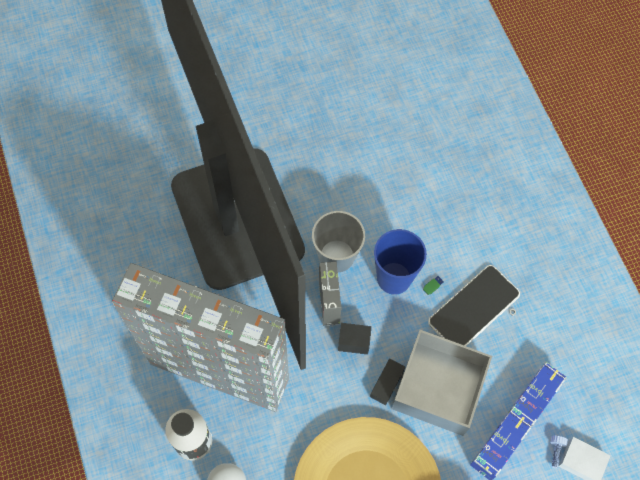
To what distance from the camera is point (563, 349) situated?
1442mm

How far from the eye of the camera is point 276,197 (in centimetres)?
152.5

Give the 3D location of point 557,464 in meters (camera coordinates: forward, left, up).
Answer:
(1.359, -0.349, -0.330)

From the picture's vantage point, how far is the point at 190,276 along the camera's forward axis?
1481mm

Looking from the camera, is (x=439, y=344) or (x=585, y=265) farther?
(x=585, y=265)

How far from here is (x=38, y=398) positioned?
2068mm

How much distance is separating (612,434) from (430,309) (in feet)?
1.083

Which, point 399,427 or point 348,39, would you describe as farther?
point 348,39

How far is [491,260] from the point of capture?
149.8 centimetres

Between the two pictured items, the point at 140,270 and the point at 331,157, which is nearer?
the point at 140,270

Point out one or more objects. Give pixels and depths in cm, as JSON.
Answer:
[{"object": "bolt", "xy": [558, 445], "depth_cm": 136.9}, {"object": "box", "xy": [205, 336], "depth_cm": 112.8}]

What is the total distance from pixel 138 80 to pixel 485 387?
2.589 feet

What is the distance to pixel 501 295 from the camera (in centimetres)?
146.6

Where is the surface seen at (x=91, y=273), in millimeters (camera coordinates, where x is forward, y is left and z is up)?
(1481, 366, -54)

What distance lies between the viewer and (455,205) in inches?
60.41

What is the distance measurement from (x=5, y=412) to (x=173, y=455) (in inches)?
32.95

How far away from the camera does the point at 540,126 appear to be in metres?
1.594

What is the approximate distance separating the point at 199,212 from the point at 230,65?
29.2cm
